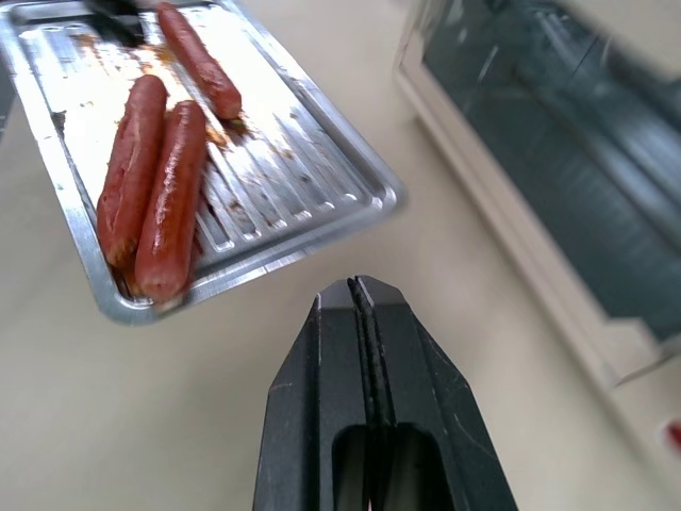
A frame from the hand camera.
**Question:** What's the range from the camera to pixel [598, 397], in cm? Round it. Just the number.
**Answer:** 22

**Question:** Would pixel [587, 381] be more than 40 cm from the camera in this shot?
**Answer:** no

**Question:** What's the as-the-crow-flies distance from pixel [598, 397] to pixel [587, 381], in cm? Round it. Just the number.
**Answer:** 1

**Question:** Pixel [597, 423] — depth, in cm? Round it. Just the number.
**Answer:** 22

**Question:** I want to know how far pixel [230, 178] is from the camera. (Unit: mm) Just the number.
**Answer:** 229

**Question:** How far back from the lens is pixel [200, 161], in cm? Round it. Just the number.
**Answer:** 20

